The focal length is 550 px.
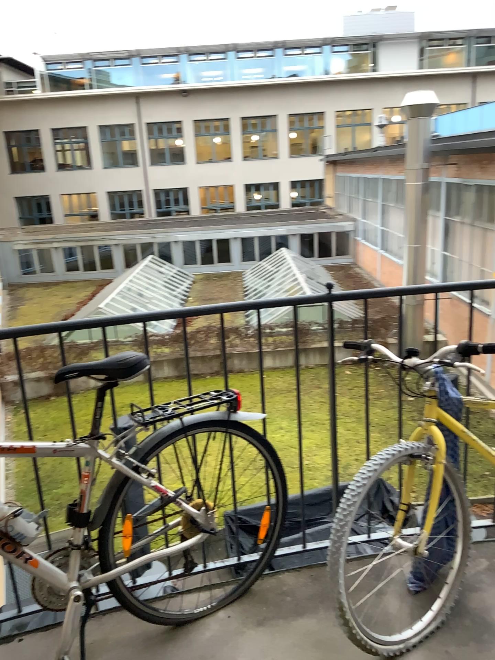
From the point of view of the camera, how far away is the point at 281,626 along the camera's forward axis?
1765 mm

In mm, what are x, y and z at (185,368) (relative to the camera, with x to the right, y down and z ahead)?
(-203, 153, 1829)

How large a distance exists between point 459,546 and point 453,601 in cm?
17

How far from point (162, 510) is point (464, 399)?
107 cm

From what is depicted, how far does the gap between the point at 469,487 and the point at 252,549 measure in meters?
0.78

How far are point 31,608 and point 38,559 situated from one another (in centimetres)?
19

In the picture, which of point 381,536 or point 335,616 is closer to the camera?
point 335,616

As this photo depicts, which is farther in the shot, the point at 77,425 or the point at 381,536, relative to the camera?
the point at 381,536

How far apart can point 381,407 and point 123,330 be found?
0.98 metres

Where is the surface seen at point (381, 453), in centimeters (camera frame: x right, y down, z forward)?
(42, 41, 170)

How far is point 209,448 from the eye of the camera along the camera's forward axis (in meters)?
1.90

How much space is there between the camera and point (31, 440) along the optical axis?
157 cm

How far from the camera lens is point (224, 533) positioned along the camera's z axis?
6.32 feet

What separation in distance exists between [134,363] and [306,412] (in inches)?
27.7

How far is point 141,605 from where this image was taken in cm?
183

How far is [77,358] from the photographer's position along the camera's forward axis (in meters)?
1.69

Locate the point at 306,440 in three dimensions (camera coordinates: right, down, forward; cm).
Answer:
(22, 43, 201)

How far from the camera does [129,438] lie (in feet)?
5.39

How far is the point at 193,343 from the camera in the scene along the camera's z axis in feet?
6.03

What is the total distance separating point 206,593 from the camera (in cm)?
190
